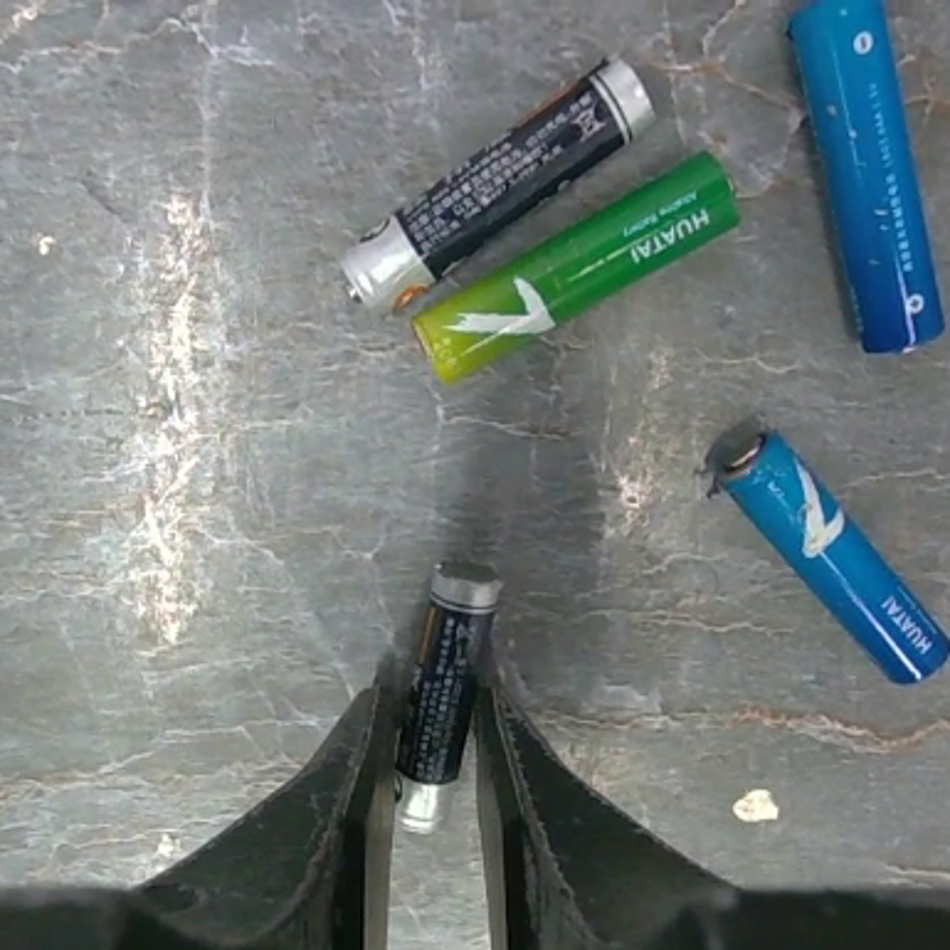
(1) Camera-wise, the small dark battery at 465,590 or the green battery at 684,208, which is closer? Use a full sentence.
Solution: Out of the small dark battery at 465,590 and the green battery at 684,208, closest to the camera is the green battery.
(2) Work out how long the green battery at 684,208 is. [centimetres] Use a full sentence.
Solution: Lengthwise, the green battery at 684,208 comes in at around 4.2 cm.
(3) Find the depth of the blue battery at 842,48. [centimetres] Use a full sentence.
Solution: The estimated depth of the blue battery at 842,48 from the camera is 11.1 cm.
